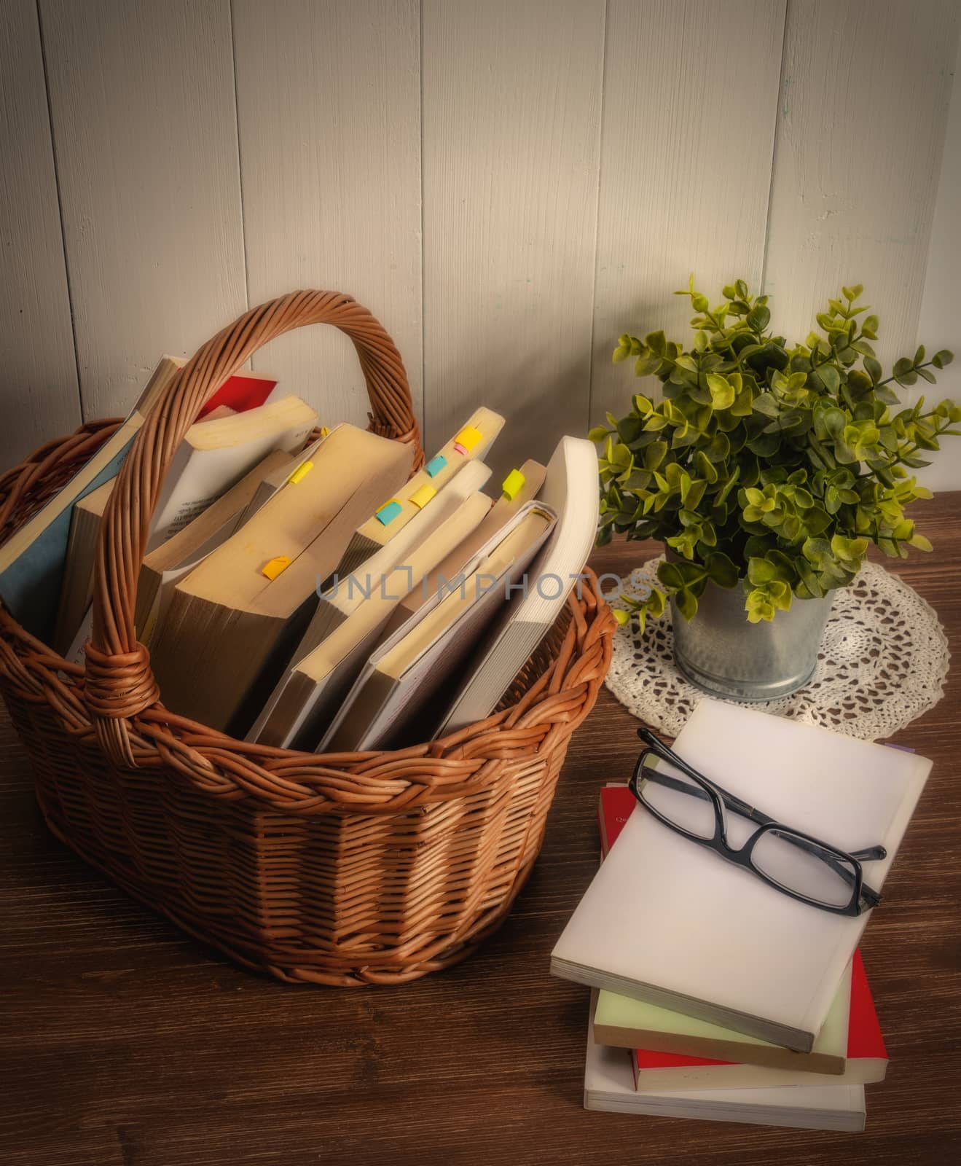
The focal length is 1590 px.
Operator: I'd like to know the width of the stack of books seen at (737, 936).
(a) 14 cm
(b) 10 cm
(c) 21 cm
(d) 7 cm
Robot: (a)
Operator: In terms of distance to the camera, which is greater: the stack of books seen at (737, 936) or the lace doily seen at (846, 678)?
(a) the stack of books
(b) the lace doily
Robot: (b)
Operator: how long is the eyeglasses seen at (763, 848)
(a) 21 cm
(b) 10 cm
(c) 15 cm
Robot: (c)
Operator: Tell me how wide the red book cover seen at (861, 991) is.
(a) 12 cm
(b) 27 cm
(c) 18 cm
Robot: (a)
Operator: Judging from the image, how far is the stack of books seen at (737, 936) from the galvanized metal pot seen at (747, 646)?
(a) 25 cm
(b) 48 cm
Robot: (a)
Operator: Grasp planning: width of the galvanized metal pot seen at (747, 646)?
(a) 9 cm
(b) 15 cm
Robot: (a)
